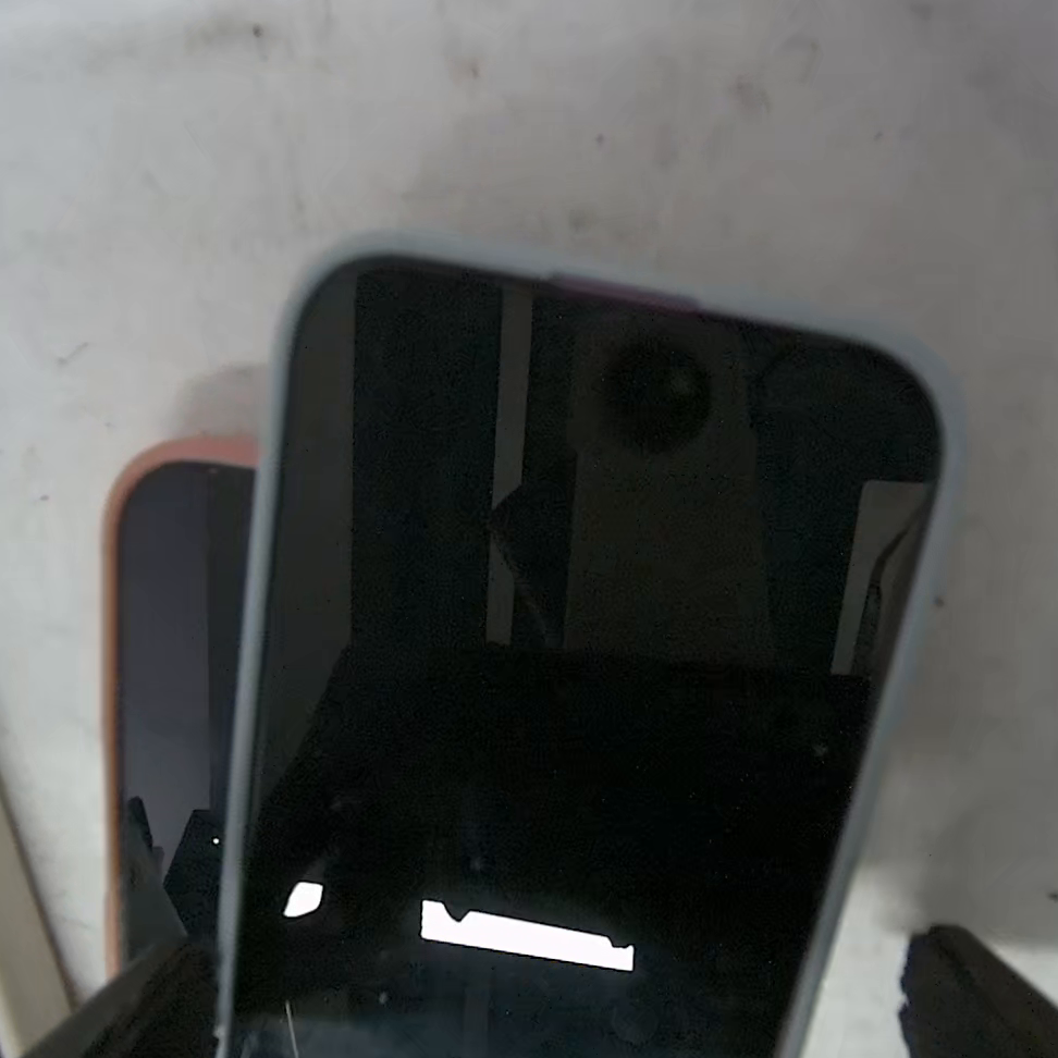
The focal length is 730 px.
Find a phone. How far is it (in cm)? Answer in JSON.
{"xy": [482, 848], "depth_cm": 9.1}
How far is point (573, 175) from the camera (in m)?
0.088
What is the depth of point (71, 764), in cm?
12.1
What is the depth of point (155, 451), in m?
0.098
